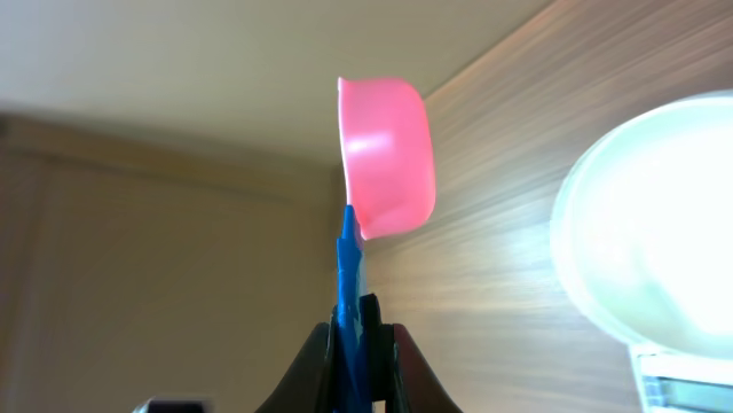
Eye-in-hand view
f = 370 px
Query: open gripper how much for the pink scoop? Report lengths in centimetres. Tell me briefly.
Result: 3.4 centimeters, roughly.
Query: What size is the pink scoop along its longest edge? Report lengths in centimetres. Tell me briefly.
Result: I'd guess 6.1 centimeters.
